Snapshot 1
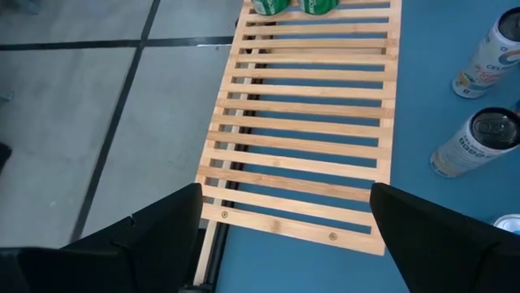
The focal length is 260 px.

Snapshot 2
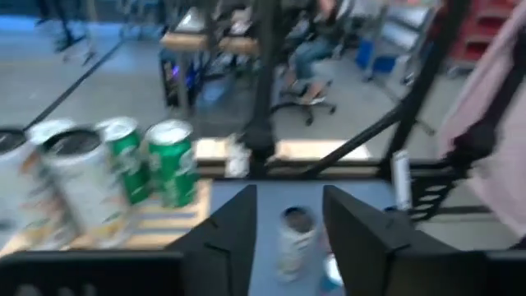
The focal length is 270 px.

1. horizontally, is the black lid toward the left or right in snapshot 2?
left
